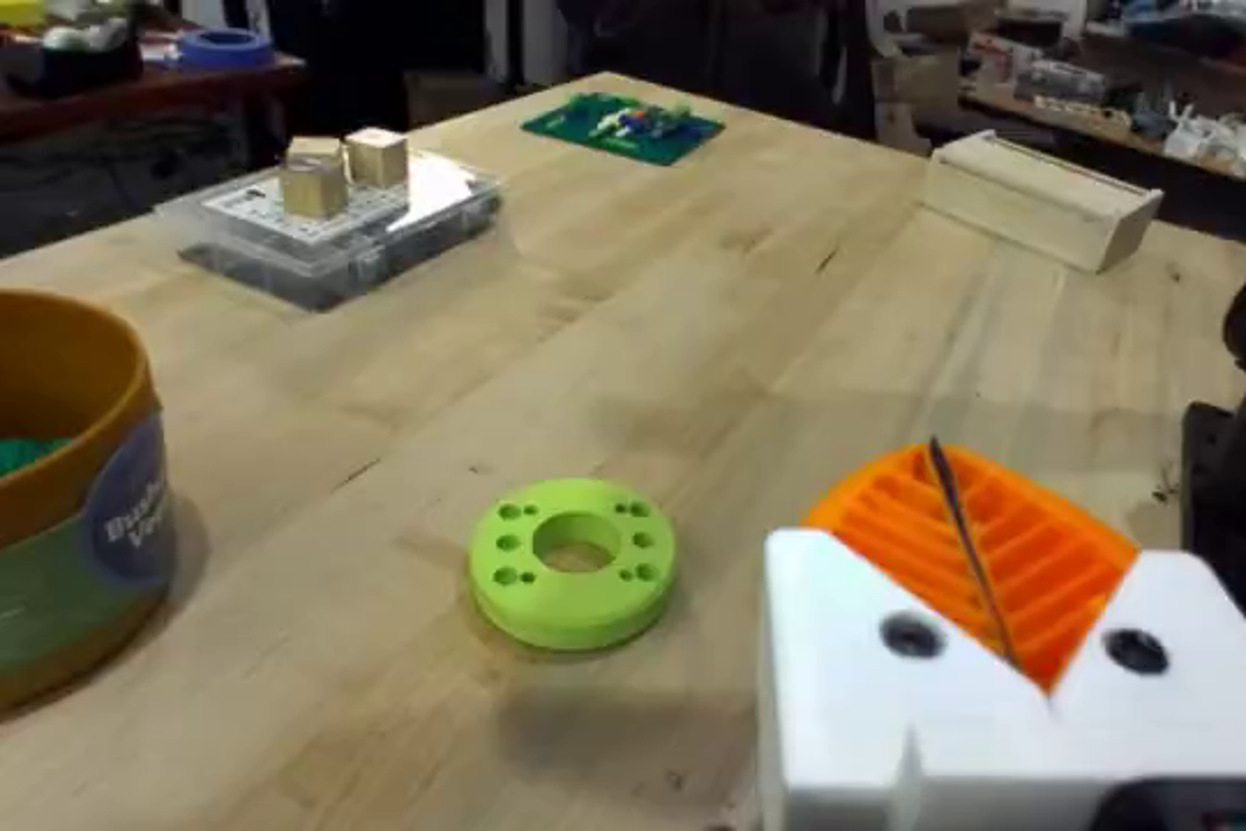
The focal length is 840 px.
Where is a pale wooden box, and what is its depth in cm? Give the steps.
Location: (1041, 195)
Edges: (927, 163), (1141, 237)
Apparent size = √((1141 - 927)² + (237 - 163)²) = 226 px
Physical size ≈ 20.0 cm
Distance = focal length × physical size / apparent size = 840 × 20.0 / 226 = 74.3 cm
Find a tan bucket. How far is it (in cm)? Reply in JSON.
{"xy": [56, 520], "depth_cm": 25.8}
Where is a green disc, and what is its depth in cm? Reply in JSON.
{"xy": [571, 555], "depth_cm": 37.5}
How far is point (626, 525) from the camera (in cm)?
37.0
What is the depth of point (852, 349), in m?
0.563
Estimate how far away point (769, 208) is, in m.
0.745
